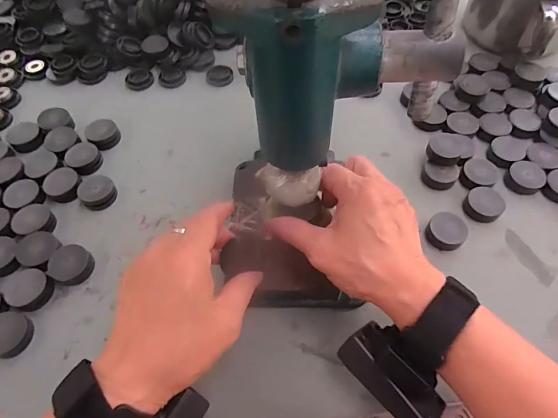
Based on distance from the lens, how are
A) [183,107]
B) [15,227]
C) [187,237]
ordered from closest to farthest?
[187,237], [15,227], [183,107]

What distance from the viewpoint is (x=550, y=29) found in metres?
0.400

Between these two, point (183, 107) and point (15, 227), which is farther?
point (183, 107)

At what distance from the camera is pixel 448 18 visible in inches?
7.40

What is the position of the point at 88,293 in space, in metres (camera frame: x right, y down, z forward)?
(-0.163, 0.072, 0.320)

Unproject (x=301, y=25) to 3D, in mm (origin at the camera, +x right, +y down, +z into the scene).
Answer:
(9, -74, 152)

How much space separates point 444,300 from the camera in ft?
0.706

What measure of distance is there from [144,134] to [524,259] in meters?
0.395

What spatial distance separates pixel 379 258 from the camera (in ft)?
0.760

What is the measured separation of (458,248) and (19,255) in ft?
1.270

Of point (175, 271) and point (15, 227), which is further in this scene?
point (15, 227)

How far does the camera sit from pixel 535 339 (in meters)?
0.292

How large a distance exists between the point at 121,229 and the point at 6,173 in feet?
0.446

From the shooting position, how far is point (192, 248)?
0.223 metres

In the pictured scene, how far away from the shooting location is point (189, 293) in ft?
0.688

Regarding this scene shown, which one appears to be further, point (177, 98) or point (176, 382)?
point (177, 98)

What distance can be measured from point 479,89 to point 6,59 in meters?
0.570

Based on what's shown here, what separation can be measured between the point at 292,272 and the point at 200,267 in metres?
0.097

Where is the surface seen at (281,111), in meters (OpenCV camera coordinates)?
(0.001, -0.053, 0.204)

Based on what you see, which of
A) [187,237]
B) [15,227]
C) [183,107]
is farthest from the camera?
[183,107]

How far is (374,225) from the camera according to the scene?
23.8 centimetres

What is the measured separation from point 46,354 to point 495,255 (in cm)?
38.6

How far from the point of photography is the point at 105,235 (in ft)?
1.153
